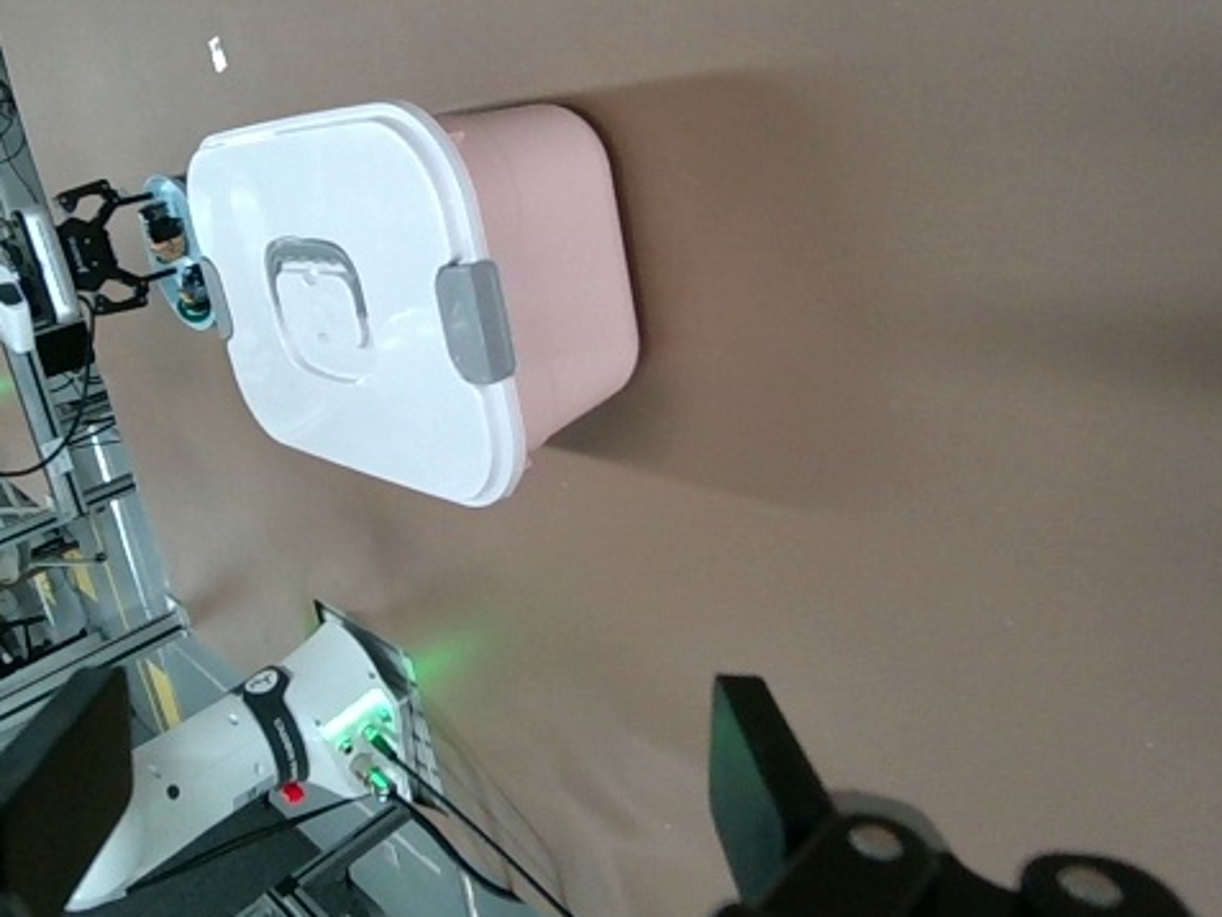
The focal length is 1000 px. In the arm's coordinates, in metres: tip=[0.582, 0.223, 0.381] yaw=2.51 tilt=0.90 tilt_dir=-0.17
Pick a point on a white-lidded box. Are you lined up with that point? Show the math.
White-lidded box: at (423, 283)
Spot straight below the gripper: (1184, 188)
Error right in the image ≈ -0.304 m
Error up in the image ≈ -0.096 m
Image right, in the arm's axes = (cos(yaw), sin(yaw)) = (cos(2.51), sin(2.51)) = (-0.807, 0.590)
Image up, in the arm's axes = (-sin(yaw), cos(yaw)) = (-0.590, -0.807)
Move = error right × image right + error up × image up = -0.304 × (-0.807, 0.590) + (-0.096) × (-0.590, -0.807) = (0.302, -0.102) m
Target = tip + move = (0.582, 0.223) + (0.302, -0.102) = (0.884, 0.121) m
Length of the move = √(0.302² + (-0.102)²) = 0.319 m
Lined up (within 0.02 m)? 0.319 ≥ 0.02, so no
